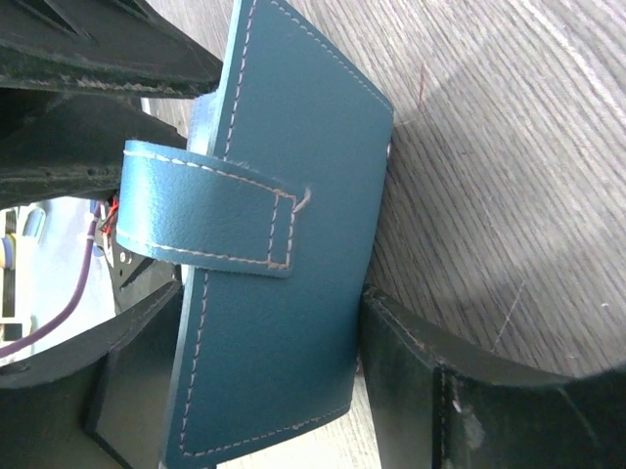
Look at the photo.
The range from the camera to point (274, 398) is 106 millimetres.
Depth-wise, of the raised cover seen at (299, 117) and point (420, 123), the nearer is the raised cover seen at (299, 117).
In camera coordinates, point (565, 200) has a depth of 118 millimetres.
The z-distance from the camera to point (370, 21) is 176 millimetres.
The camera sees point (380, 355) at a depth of 116 millimetres.
